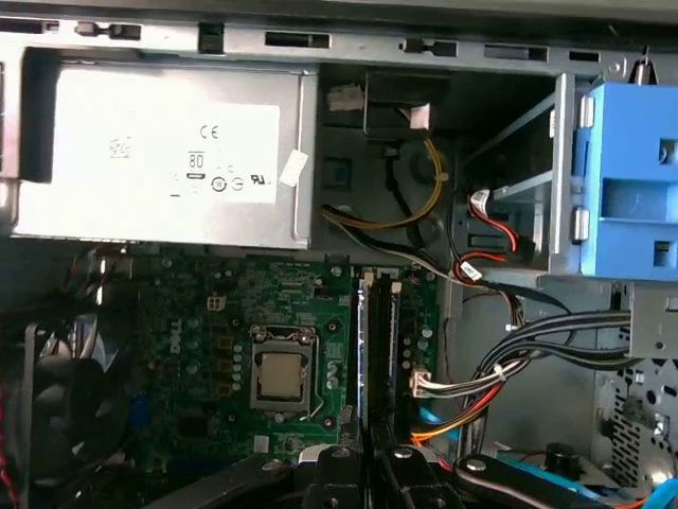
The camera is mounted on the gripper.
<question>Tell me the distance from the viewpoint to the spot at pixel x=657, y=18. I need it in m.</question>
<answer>Relative to the camera, the spot at pixel x=657, y=18 sits at a depth of 0.169 m.</answer>
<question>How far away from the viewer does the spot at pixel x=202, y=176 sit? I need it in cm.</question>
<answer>The camera is separated from the spot at pixel x=202, y=176 by 18.3 cm.</answer>
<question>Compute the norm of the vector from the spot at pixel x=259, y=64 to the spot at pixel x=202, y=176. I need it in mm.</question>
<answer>distance from the spot at pixel x=259, y=64 to the spot at pixel x=202, y=176 is roughly 55 mm</answer>
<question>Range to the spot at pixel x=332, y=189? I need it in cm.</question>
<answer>The depth of the spot at pixel x=332, y=189 is 33.5 cm.</answer>
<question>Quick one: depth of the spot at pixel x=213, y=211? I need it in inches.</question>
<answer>The spot at pixel x=213, y=211 is at a depth of 7.2 in.</answer>
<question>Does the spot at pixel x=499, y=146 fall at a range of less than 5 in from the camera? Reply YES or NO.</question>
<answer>NO.</answer>
